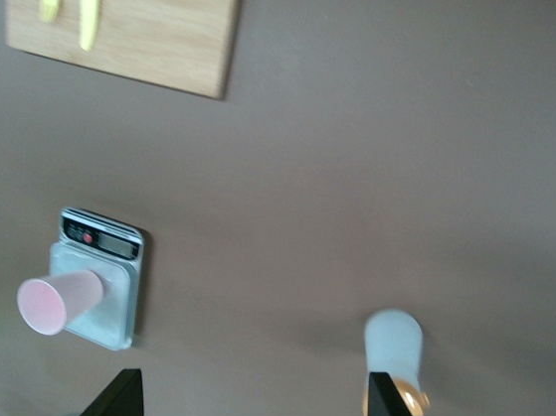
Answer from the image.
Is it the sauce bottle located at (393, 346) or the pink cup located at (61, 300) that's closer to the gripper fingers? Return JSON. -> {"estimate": "sauce bottle"}
